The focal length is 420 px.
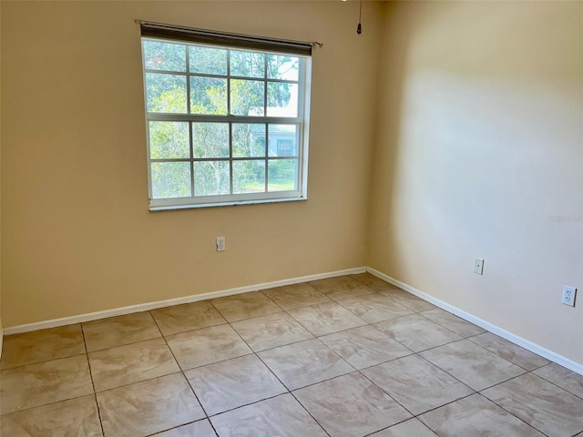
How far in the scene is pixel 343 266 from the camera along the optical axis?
3863mm

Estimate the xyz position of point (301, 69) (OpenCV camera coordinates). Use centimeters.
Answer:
(8, -119, 336)

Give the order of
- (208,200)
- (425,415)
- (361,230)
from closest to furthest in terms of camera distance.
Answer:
(425,415)
(208,200)
(361,230)

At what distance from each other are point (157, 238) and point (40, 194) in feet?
2.51

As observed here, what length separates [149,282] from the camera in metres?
3.02

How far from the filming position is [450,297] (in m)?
3.16

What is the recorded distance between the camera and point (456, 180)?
3.02 metres

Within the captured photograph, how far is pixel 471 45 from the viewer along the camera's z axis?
2824 mm

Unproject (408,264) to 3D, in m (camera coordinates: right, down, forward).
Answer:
(0.98, 0.38, 3.52)

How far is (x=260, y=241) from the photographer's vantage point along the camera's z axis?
3387 mm

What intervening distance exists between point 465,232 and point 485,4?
1.50 meters

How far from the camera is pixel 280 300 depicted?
3264 mm

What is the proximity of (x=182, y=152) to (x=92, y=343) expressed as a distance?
1.39 meters

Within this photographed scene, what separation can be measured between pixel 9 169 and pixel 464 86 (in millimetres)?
2942

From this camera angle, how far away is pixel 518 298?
2668 millimetres

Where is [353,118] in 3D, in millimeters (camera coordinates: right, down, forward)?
(532, -850, 3594)

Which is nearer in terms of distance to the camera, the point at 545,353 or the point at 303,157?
the point at 545,353

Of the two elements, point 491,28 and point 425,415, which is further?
point 491,28

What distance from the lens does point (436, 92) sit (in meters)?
3.12

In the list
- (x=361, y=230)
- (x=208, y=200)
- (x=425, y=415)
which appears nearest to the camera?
(x=425, y=415)

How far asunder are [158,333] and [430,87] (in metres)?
2.60

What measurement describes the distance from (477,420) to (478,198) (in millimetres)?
1454
